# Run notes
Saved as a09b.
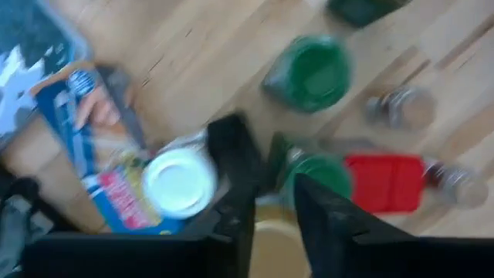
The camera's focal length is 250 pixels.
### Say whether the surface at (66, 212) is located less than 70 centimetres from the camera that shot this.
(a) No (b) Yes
b

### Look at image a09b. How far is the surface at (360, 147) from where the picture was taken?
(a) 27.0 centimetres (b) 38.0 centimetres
a

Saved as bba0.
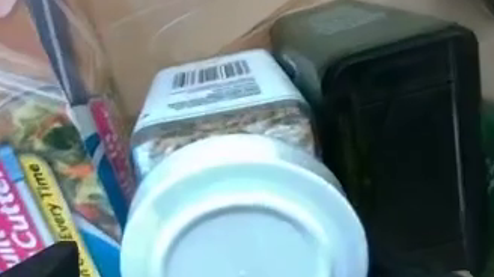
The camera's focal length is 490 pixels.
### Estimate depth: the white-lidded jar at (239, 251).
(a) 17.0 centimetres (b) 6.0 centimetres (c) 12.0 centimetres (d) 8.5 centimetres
d

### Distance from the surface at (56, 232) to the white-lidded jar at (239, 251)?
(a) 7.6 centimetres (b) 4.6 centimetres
a

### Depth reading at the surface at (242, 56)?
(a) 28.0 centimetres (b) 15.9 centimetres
b

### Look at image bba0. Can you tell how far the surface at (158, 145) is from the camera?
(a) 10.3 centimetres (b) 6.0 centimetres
a

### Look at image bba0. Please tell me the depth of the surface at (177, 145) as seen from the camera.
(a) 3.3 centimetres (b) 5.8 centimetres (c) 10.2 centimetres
c

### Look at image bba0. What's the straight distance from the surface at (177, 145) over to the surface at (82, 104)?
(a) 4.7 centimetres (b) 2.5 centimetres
a

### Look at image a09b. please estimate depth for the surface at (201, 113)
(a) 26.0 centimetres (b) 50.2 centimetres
a

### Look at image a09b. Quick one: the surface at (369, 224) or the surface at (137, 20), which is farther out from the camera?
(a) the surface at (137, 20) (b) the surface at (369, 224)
a

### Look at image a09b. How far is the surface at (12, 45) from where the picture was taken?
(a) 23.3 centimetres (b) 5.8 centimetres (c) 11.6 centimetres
a

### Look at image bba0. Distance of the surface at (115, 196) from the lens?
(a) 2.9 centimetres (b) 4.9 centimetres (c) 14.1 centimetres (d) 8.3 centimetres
c

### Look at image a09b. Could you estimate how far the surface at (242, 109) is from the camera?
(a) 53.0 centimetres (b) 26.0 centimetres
b

